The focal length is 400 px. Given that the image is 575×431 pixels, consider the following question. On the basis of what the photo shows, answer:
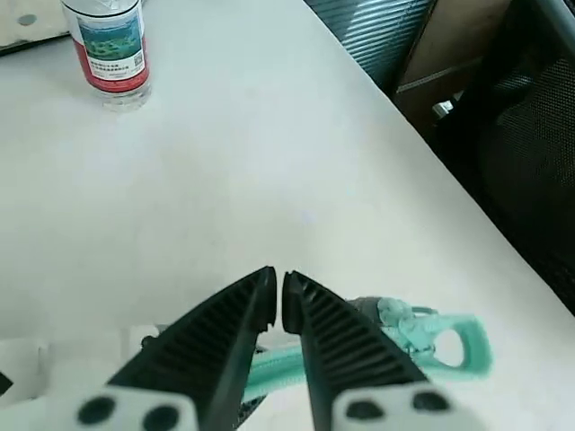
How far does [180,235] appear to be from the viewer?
386mm

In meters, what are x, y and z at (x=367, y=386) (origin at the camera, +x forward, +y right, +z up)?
(0.083, 0.014, -0.035)

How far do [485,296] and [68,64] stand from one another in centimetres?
51.7

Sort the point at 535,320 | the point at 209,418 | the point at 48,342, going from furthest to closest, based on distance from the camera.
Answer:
1. the point at 535,320
2. the point at 48,342
3. the point at 209,418

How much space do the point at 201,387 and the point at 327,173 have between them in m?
0.392

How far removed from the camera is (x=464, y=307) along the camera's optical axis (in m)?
0.432

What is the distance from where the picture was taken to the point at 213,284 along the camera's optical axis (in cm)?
37.4

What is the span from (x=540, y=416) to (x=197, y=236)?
382 mm

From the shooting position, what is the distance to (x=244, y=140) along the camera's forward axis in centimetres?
45.1

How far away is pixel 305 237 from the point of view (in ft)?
1.377

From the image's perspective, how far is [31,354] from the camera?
31.5 cm

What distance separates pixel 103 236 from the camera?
368 millimetres

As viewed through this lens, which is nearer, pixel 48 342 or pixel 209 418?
pixel 209 418

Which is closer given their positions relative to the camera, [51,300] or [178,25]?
[51,300]

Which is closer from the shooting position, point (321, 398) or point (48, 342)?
point (321, 398)

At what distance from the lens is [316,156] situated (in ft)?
1.533

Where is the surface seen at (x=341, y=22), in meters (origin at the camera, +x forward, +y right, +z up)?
(1.004, 0.111, 0.476)

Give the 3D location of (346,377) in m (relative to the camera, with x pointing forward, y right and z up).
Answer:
(0.086, 0.011, -0.034)

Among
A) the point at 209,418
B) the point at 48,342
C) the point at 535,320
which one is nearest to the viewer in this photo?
the point at 209,418

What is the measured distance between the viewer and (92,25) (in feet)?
1.046

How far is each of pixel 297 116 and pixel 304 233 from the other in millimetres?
152

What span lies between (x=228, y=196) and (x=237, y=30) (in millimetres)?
240

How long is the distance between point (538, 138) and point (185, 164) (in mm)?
433
